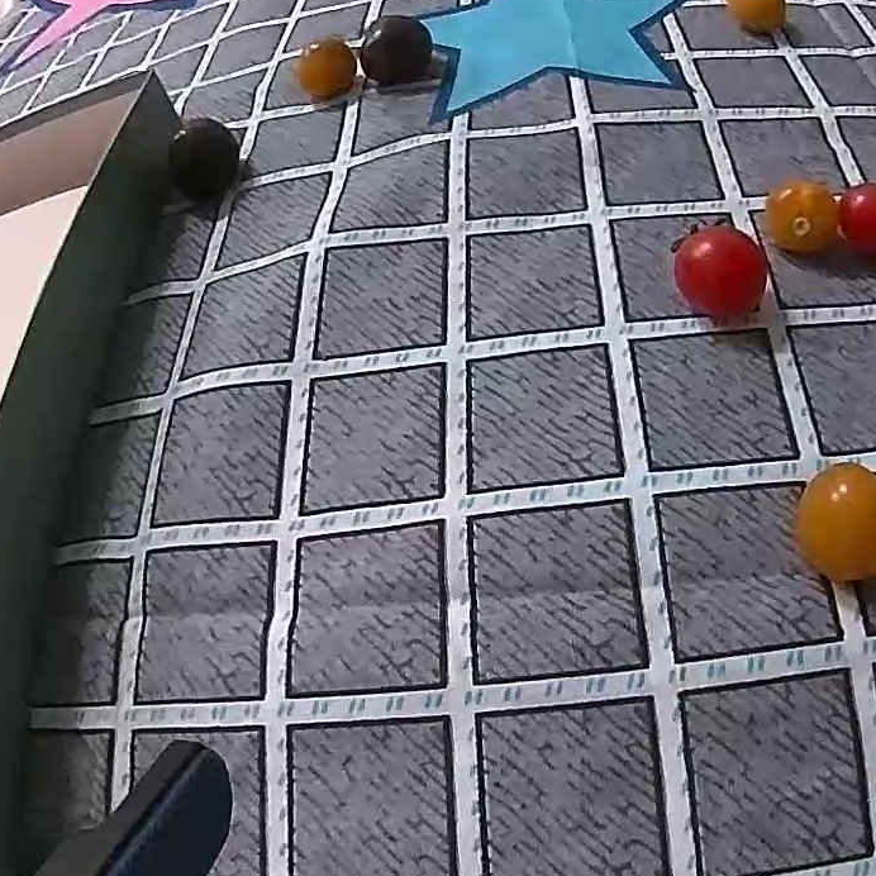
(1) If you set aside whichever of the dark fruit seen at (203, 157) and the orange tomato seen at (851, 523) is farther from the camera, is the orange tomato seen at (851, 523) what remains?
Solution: yes
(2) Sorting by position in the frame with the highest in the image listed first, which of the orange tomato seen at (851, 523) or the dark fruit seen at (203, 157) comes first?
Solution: the dark fruit
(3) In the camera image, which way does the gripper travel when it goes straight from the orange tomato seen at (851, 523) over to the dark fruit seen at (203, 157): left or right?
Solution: left
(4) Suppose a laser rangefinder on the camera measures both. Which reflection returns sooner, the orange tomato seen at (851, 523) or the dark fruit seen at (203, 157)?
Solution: the orange tomato
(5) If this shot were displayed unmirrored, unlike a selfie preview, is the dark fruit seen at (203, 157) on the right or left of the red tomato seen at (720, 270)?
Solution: left
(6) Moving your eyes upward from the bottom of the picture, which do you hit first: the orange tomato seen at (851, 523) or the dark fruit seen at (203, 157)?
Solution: the orange tomato
